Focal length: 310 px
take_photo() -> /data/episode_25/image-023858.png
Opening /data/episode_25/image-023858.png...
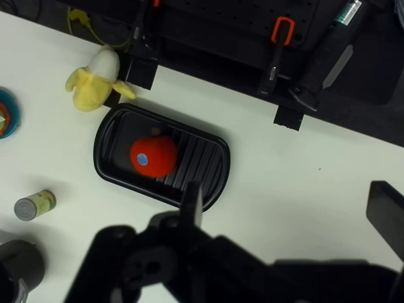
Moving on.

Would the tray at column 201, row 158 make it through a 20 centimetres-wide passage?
yes
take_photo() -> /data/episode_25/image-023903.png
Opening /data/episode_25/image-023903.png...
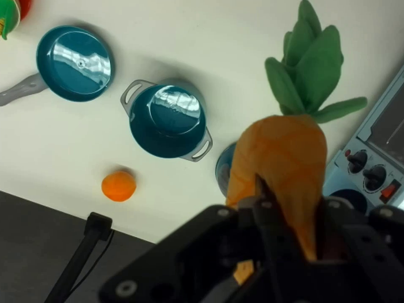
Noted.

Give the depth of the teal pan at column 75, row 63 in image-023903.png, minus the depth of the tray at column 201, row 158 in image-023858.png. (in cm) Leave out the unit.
-9.8
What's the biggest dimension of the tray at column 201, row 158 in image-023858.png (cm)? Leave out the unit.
25.8
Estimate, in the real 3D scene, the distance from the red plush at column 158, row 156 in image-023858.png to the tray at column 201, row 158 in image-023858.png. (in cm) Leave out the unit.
9.2
